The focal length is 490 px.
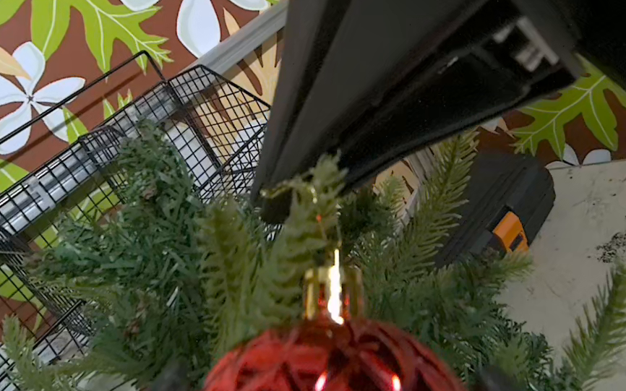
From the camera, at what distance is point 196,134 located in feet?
1.903

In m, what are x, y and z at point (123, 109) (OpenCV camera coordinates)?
(-0.198, -0.088, 0.514)

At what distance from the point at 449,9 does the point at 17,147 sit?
511mm

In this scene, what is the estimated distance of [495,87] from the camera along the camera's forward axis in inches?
4.36

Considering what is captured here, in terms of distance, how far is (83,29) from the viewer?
0.523 metres

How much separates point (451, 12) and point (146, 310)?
0.150 metres

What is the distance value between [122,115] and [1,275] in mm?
173

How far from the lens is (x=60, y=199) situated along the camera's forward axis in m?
0.489

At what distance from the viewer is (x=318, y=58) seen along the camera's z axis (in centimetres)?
9.5

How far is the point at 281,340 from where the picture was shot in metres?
0.082

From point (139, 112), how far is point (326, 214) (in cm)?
47.8

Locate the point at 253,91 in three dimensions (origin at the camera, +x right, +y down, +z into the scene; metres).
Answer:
(-0.083, -0.140, 0.677)

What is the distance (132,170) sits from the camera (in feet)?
0.631

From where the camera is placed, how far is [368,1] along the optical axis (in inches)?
3.17

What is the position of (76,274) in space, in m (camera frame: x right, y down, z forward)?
(-0.083, 0.024, 0.181)

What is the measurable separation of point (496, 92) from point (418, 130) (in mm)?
20

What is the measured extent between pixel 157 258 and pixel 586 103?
0.695 meters

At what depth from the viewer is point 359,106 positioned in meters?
0.090
